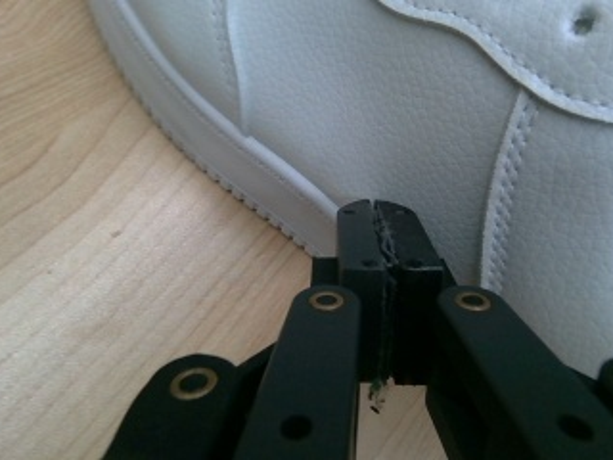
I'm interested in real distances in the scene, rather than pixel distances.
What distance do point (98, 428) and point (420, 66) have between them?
12.3 centimetres

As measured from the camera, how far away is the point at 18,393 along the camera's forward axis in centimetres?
10.9

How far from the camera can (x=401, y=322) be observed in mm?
81

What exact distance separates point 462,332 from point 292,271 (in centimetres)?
8.0

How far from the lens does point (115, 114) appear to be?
14.0cm

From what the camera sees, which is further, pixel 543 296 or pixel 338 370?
pixel 543 296

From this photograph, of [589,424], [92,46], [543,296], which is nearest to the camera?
[589,424]

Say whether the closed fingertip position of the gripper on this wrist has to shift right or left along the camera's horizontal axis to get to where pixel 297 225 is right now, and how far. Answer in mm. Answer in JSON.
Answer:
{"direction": "left", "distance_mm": 19}

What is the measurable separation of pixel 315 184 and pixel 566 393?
0.079 metres

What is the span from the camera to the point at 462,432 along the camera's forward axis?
6.7 centimetres

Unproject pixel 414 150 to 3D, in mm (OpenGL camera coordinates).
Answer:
(25, 18, -93)

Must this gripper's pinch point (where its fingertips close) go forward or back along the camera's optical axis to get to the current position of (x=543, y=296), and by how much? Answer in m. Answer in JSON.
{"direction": "back", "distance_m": 0.026}

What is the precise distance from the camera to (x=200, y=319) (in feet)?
0.413

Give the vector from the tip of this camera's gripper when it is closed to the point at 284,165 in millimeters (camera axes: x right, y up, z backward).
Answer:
(-23, 22, -17)

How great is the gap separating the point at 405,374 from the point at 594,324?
0.133ft

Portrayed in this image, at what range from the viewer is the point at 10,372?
110 mm

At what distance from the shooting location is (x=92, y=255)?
4.89 inches

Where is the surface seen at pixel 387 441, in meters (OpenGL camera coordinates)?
(0.026, -0.066, -0.128)

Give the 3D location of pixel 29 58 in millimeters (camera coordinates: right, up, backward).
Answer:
(-89, 55, -139)

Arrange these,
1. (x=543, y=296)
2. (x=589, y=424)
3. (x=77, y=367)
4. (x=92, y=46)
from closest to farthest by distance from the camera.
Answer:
(x=589, y=424) < (x=543, y=296) < (x=77, y=367) < (x=92, y=46)

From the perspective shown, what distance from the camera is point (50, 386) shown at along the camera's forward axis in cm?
11.1

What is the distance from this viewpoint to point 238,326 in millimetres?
128

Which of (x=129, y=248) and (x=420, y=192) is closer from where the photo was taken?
(x=420, y=192)

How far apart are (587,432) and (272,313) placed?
9.6cm

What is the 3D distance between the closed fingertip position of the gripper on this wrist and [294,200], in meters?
0.026

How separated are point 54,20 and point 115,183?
64 millimetres

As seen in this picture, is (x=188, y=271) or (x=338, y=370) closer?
(x=338, y=370)
